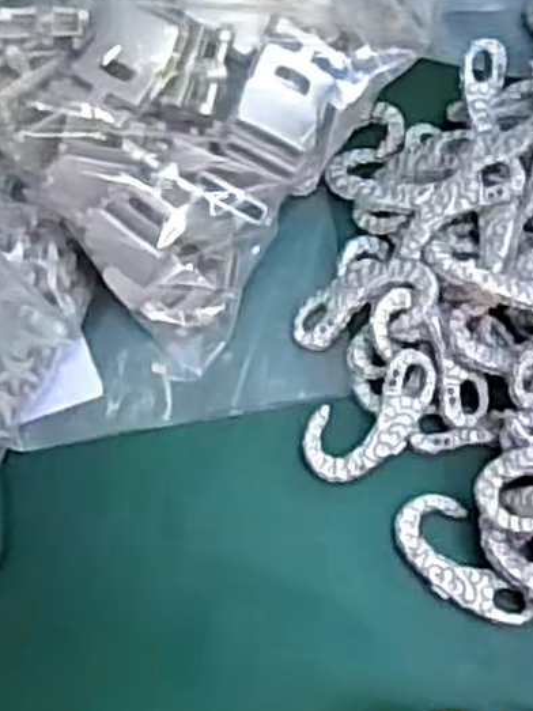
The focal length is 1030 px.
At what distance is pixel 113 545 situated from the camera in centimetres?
32.6

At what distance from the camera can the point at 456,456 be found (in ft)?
1.097

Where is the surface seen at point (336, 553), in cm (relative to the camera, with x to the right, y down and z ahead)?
(2.2, 6.2, 32.6)

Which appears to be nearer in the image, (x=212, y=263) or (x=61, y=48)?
(x=61, y=48)

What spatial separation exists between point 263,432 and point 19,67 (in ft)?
0.447

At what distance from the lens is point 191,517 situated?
33.1 centimetres

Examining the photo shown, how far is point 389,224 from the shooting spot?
1.144ft

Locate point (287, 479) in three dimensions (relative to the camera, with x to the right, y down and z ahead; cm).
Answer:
(0.7, 4.0, 33.3)

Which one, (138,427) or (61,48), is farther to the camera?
(138,427)

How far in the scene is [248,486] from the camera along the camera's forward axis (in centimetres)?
33.3

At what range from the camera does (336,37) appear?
0.307 meters

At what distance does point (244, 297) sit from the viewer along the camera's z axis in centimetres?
34.2

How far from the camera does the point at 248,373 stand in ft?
1.125

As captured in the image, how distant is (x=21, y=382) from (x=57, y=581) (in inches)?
2.45

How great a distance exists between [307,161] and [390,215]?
49 millimetres

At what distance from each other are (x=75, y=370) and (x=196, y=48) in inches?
4.31

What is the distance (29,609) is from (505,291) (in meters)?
0.177

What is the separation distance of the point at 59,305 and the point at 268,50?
0.329 ft

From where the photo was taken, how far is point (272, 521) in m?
0.330

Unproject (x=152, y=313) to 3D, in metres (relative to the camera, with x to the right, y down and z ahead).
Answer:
(-0.037, -0.014, 0.335)
